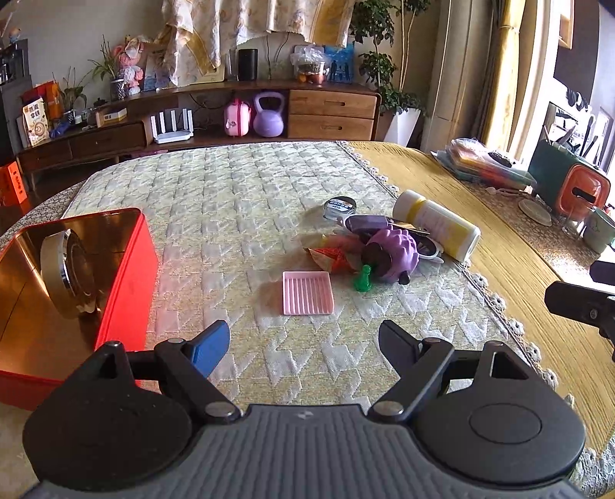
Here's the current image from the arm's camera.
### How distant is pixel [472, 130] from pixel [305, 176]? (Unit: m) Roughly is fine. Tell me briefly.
The Euclidean distance from pixel [305, 176] to pixel [472, 130] measures 1.6 meters.

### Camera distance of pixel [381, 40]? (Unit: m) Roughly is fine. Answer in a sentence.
The distance between the camera and pixel [381, 40] comes out to 1.3 meters.

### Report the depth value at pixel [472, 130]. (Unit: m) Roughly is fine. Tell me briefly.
Along the camera's viewing axis, pixel [472, 130] is 1.4 meters out.

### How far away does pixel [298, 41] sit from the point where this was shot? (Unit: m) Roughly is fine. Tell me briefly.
Measured from the camera, pixel [298, 41] is 1.4 meters away.

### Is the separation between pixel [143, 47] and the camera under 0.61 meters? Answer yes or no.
no

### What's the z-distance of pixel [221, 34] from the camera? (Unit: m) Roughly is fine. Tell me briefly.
Pixel [221, 34] lies at roughly 1.3 meters from the camera.

